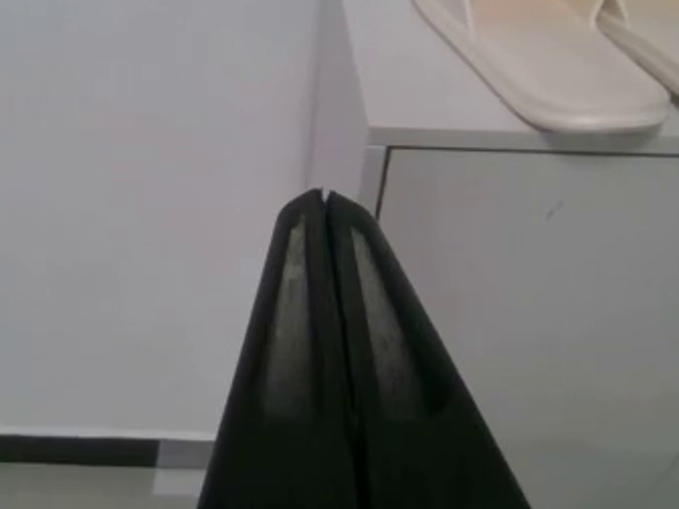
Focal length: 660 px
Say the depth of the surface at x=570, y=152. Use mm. 258 mm
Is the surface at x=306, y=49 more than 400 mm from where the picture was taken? yes
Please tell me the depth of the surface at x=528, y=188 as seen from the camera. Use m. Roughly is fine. 0.27 m
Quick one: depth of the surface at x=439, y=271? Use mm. 291 mm
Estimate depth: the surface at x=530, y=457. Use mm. 412 mm
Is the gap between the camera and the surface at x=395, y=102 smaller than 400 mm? yes
